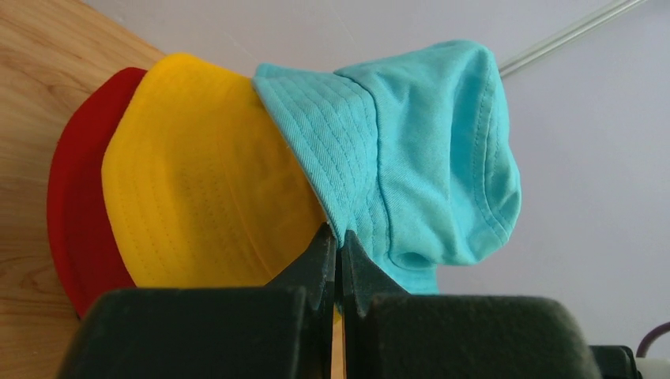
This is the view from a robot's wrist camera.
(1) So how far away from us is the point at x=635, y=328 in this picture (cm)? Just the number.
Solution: 71
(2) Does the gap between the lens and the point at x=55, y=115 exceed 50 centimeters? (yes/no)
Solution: no
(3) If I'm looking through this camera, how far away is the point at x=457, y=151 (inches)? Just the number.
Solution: 7
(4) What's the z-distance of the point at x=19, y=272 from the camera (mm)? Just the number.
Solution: 219
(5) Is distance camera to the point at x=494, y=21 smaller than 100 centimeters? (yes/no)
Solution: yes
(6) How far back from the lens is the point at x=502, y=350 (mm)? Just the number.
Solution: 31
